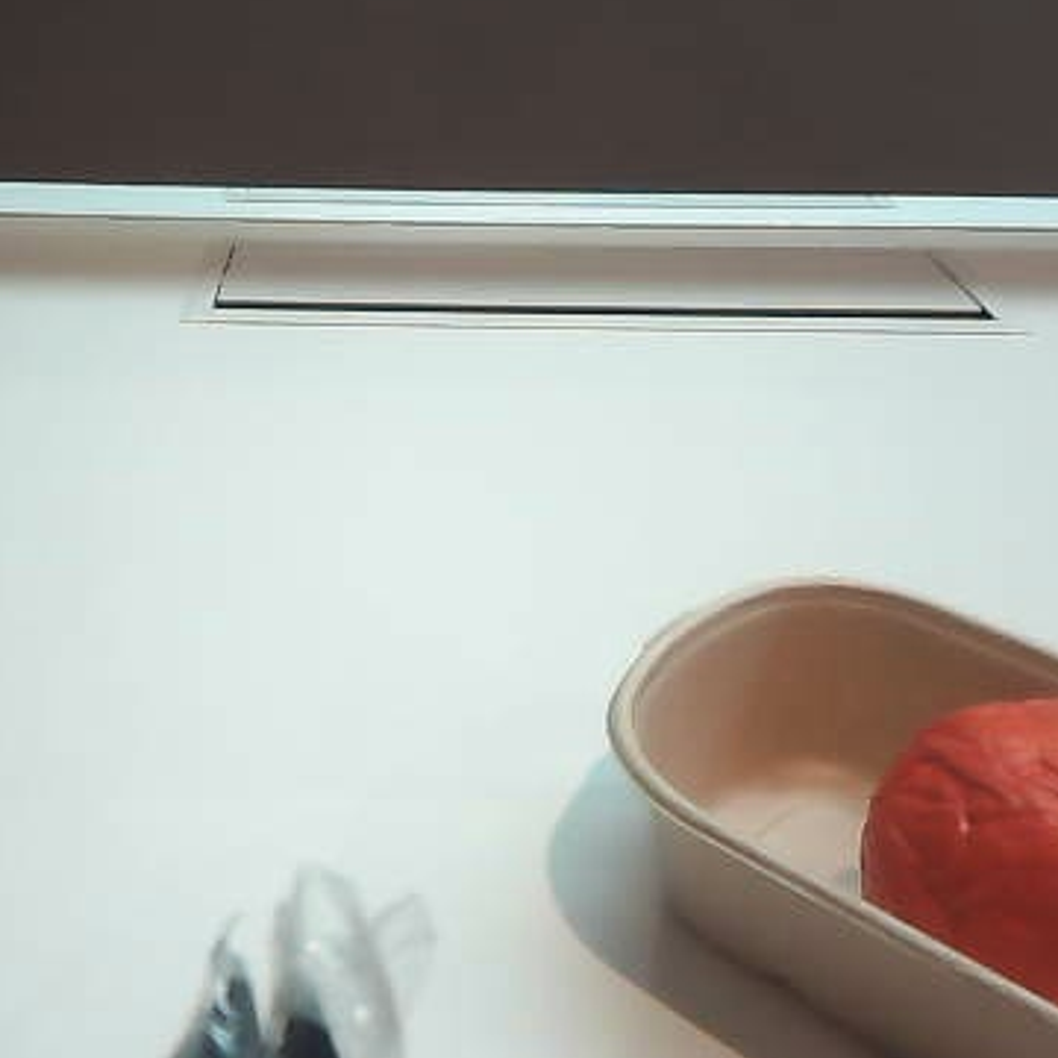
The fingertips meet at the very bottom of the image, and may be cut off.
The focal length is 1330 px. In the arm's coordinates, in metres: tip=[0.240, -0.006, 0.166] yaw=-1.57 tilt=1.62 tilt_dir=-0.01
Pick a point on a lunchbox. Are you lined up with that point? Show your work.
Lunchbox: pixel (759, 800)
Going straight down, the gripper lands: below the image
Offset right in the image ≈ 0.101 m
Offset up in the image ≈ 0.205 m
Image right, in the arm's axes = (cos(yaw), sin(yaw)) = (cos(-1.57), sin(-1.57)) = (0.001, -1.000)
Image up, in the arm's axes = (-sin(yaw), cos(yaw)) = (1.000, 0.001)
Move = offset right · image right + offset up · image up = 0.101 · (0.001, -1.000) + 0.205 · (1.000, 0.001) = (0.205, -0.101) m
New position = tip + move = (0.240, -0.006) + (0.205, -0.101) = (0.445, -0.107) m
Distance to move = √(0.205² + (-0.101)²) = 0.229 m
Lined up (within 0.02 m)? 0.229 ≥ 0.02, so no
